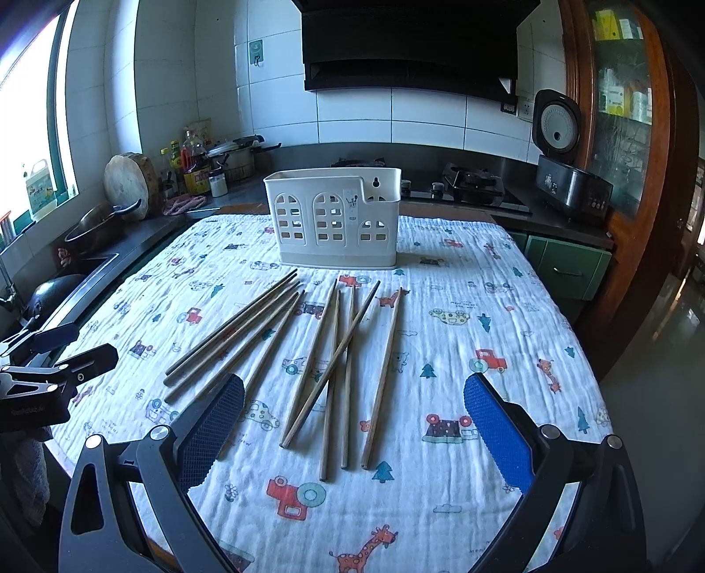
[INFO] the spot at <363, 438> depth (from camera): 21 cm
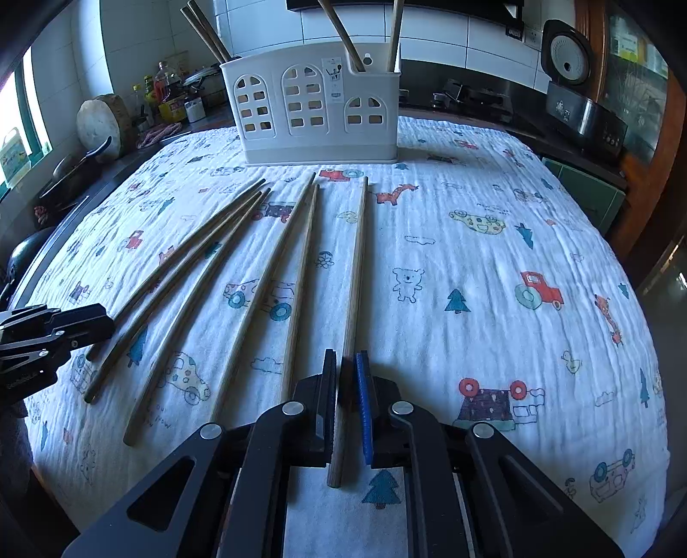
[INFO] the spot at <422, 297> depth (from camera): 15 cm
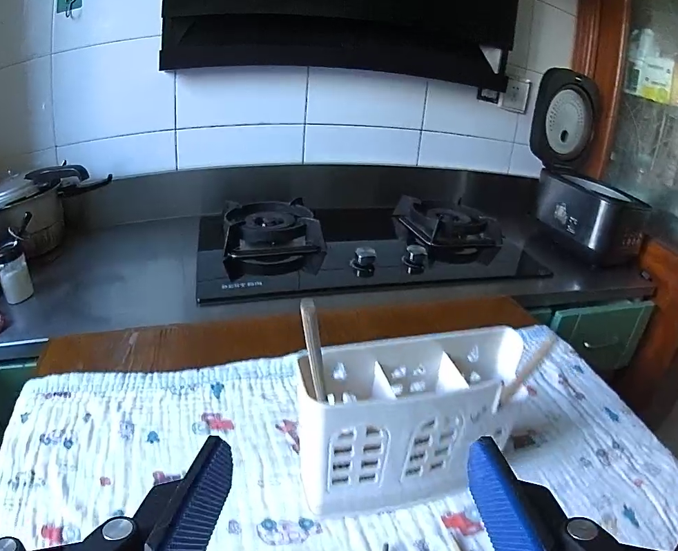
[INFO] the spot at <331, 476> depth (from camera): 30 cm
